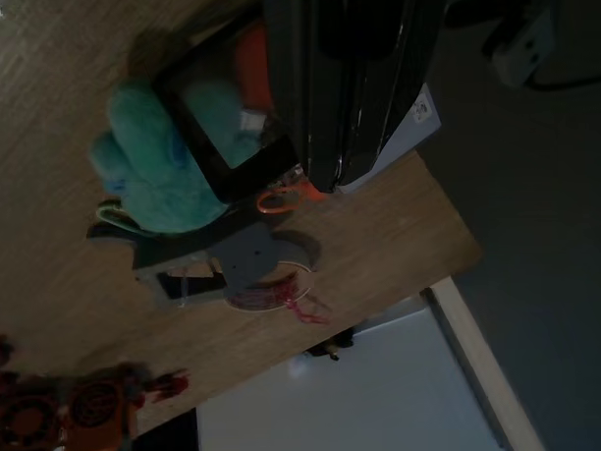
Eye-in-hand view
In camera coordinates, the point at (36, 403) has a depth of 16 inches.
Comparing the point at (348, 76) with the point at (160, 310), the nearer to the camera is the point at (348, 76).
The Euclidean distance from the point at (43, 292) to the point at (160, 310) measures 4 inches.
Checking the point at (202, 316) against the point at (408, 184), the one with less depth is the point at (408, 184).
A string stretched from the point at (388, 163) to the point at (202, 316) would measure 10 inches.
